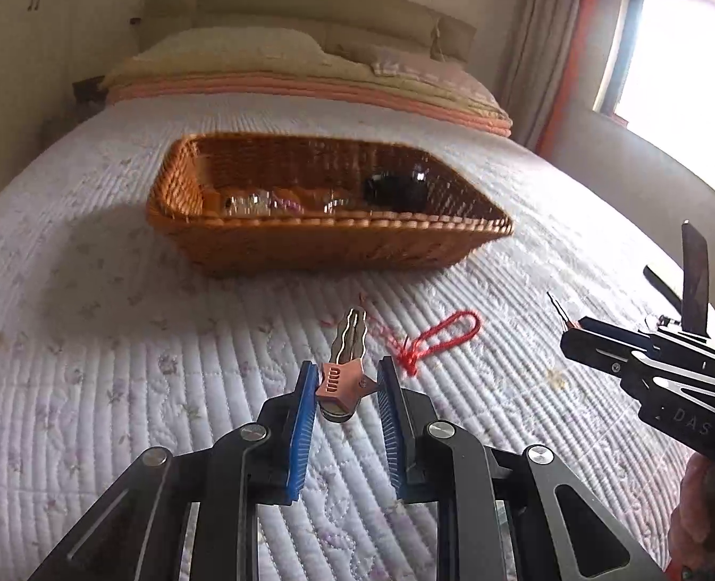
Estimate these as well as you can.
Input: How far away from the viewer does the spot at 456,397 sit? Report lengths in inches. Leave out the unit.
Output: 7.3
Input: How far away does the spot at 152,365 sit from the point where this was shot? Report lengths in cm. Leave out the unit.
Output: 15.4
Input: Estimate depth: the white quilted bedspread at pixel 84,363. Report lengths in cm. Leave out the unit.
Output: 13.8
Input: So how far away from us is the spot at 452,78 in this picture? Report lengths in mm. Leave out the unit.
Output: 1199
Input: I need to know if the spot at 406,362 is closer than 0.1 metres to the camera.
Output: No.
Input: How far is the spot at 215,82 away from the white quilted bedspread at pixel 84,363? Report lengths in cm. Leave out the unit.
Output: 105.4
